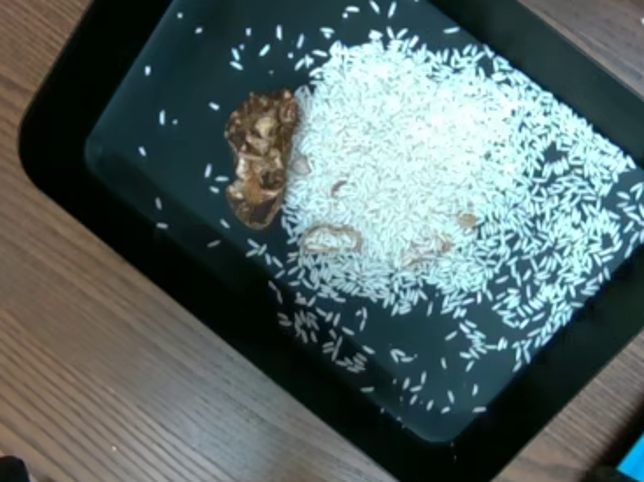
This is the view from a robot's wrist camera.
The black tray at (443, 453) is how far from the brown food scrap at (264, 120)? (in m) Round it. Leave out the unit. 0.18
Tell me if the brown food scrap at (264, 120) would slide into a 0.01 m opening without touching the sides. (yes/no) no
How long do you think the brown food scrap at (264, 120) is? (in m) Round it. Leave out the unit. 0.06
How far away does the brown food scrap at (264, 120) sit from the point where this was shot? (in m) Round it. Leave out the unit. 0.25
